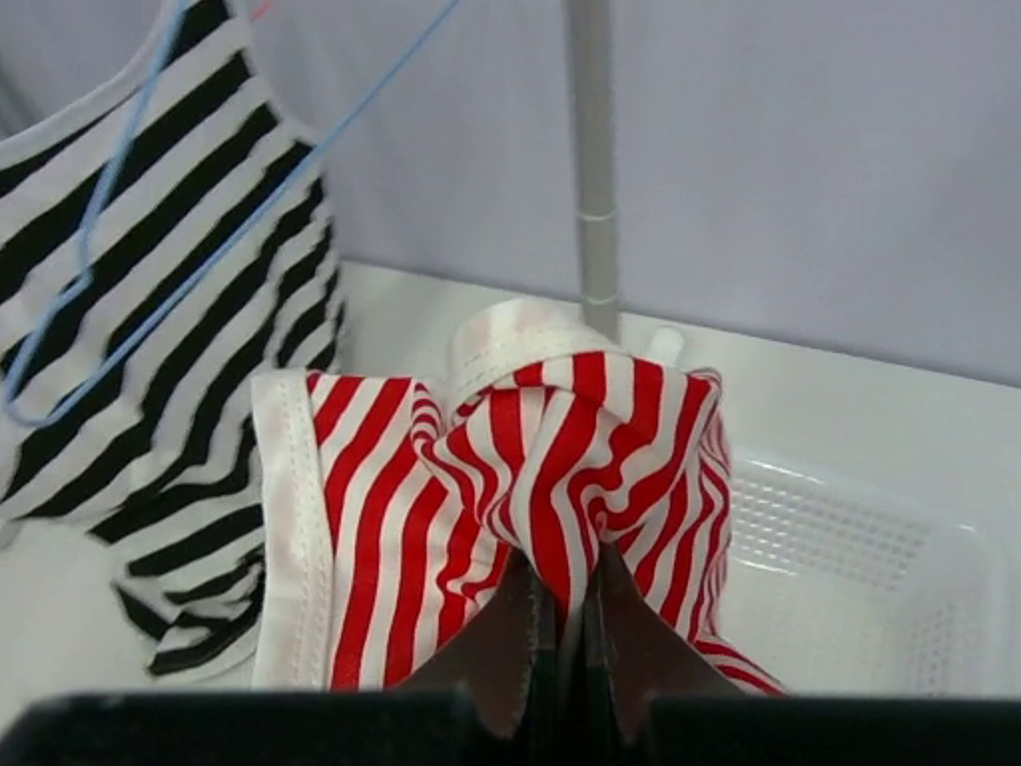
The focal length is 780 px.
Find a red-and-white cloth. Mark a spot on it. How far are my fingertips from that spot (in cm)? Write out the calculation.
Where the fingertips would meet: pixel (571, 555), depth ~ 14.9 cm
Red-and-white cloth: pixel (557, 445), depth ~ 12.8 cm
Forward = object depth - fingertip depth = 12.8 - 14.9 = -2.1 cm
Right of the fingertips ~ -0.2 cm
Down from the fingertips ~ -2.1 cm
Straight-line distance = sqrt(forward**2 + right**2 + down**2) = sqrt((-2.1)**2 + (-0.2)**2 + (-2.1)**2) = 3.0 cm
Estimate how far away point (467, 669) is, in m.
0.09
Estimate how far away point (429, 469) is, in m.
0.16
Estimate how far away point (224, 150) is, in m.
0.54
